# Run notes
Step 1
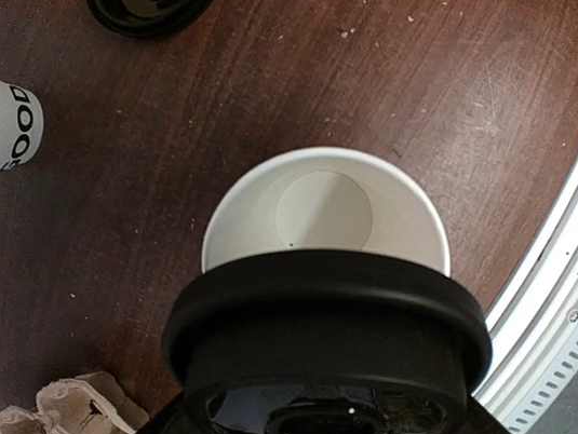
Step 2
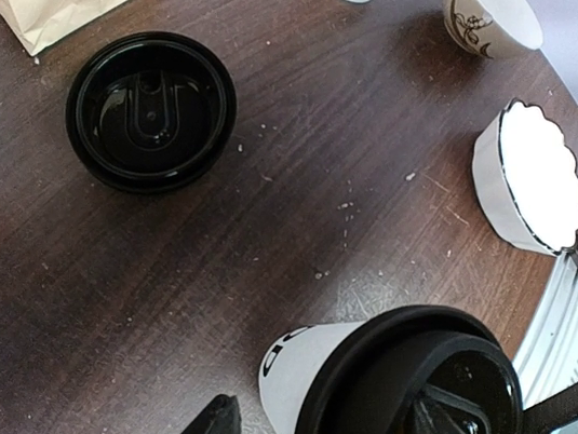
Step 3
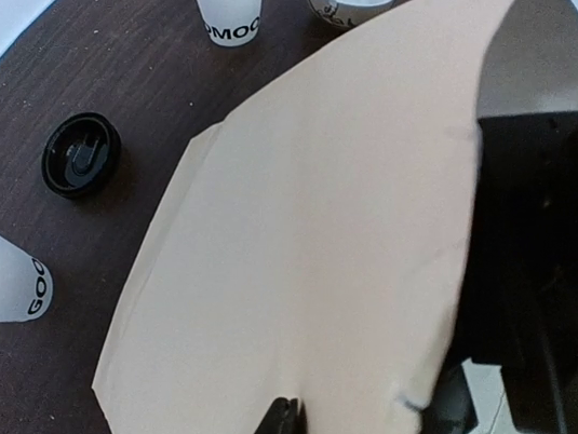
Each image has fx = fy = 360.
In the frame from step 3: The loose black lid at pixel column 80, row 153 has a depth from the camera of 336 mm.
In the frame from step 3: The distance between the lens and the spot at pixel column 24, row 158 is 355 mm.
